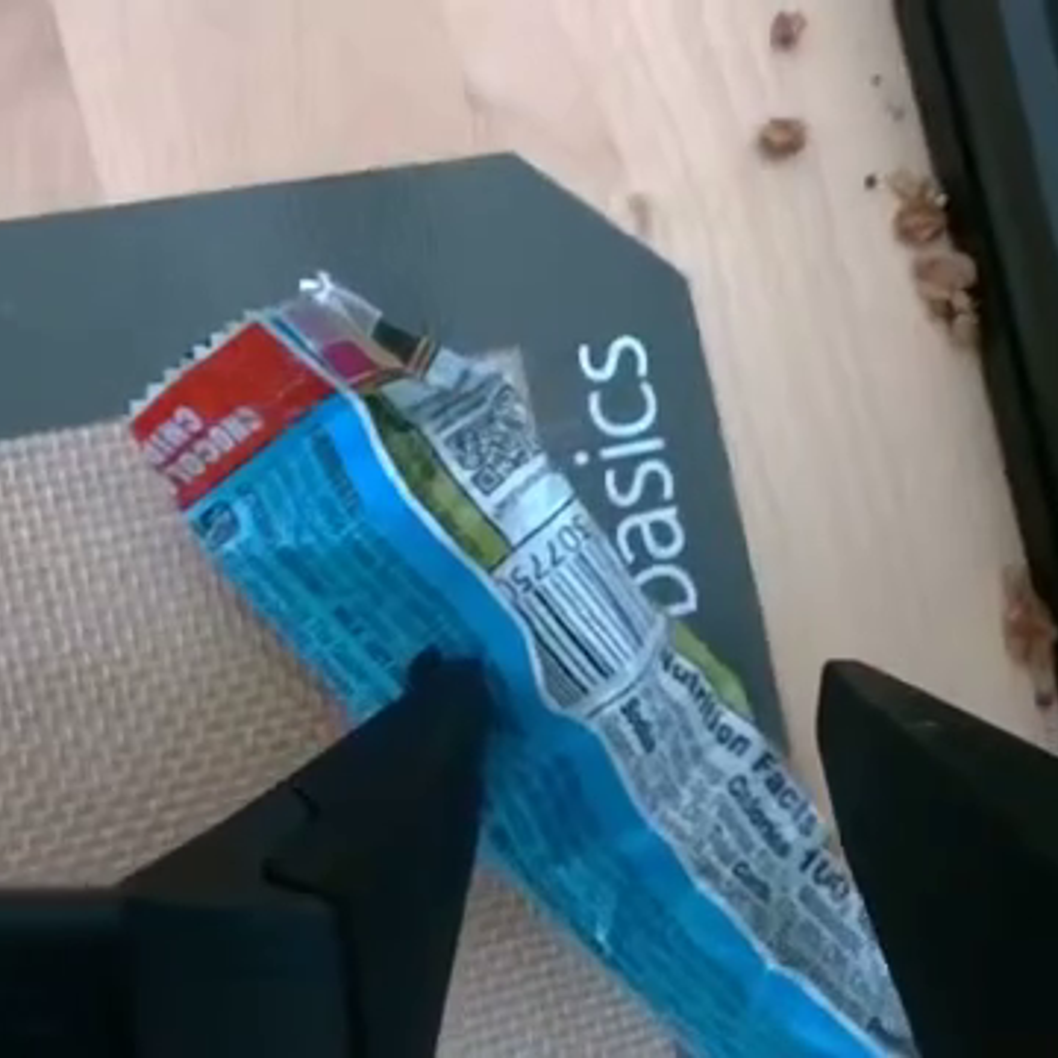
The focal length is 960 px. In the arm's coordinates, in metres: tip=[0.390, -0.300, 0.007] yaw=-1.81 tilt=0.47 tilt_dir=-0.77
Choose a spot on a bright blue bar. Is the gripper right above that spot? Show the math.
Bright blue bar: at (504, 662)
Spot straight below the gripper: (627, 686)
Offset right in the picture ≈ -0.020 m
Offset up in the picture ≈ 0.005 m
Picture right, in the arm's axes = (cos(yaw), sin(yaw)) = (cos(-1.81), sin(-1.81)) = (-0.237, -0.972)
Picture up, in the arm's axes = (-sin(yaw), cos(yaw)) = (0.972, -0.237)
Move = offset right * picture right + offset up * picture up = -0.020 * (-0.237, -0.972) + 0.005 * (0.972, -0.237) = (0.010, 0.018) m
New position = tip + move = (0.390, -0.300) + (0.010, 0.018) = (0.400, -0.282) m
Distance to move = sqrt(0.010^2 + 0.018^2) = 0.021 m
Lined up (within 0.02 m)? 0.021 >= 0.02, so no
